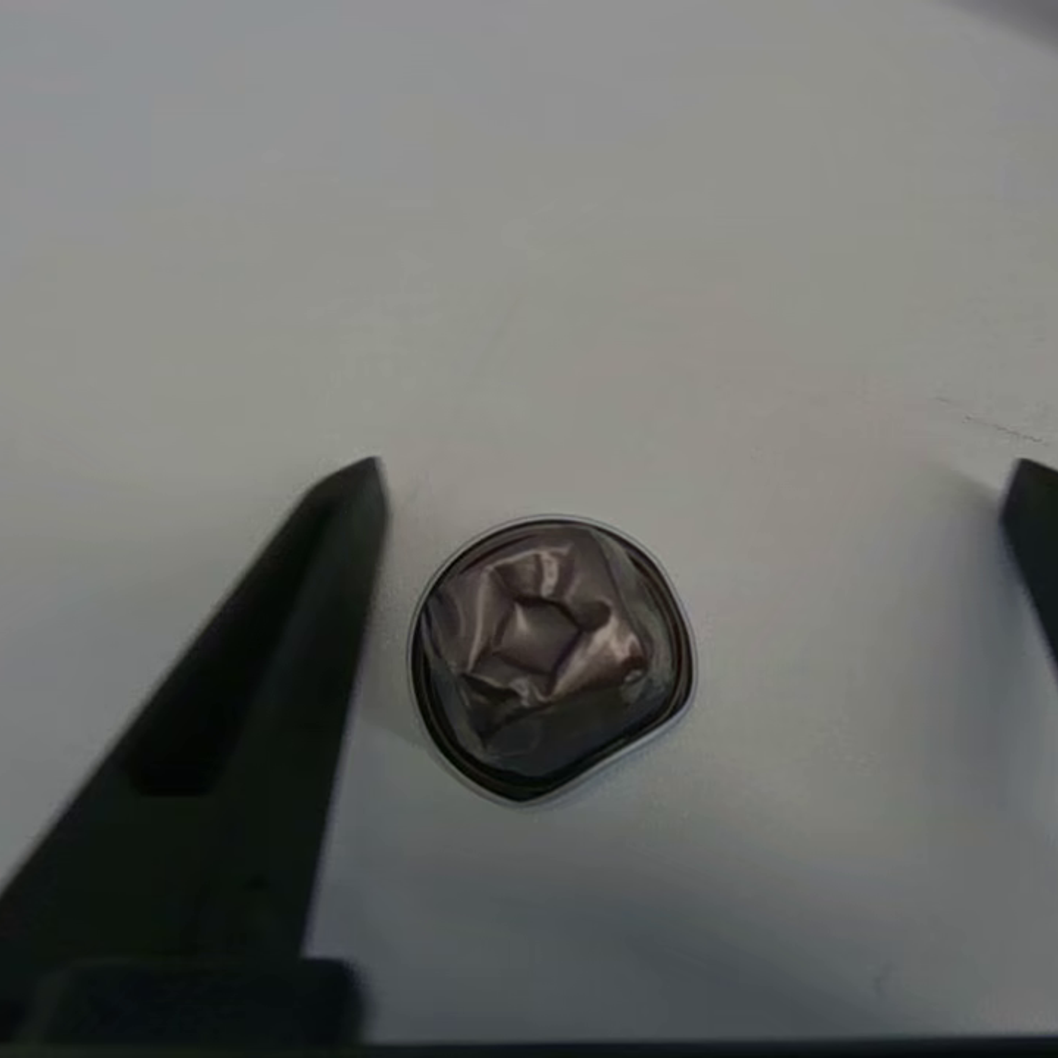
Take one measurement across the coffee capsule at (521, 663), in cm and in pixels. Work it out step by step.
Actual size: about 3.6 cm
Edges: (425, 724), (662, 574)
Apparent size = sqrt((662 - 425)^2 + (724 - 574)^2) = 280 px
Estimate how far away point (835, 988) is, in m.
0.114
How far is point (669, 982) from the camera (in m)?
0.113
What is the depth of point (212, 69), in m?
0.143
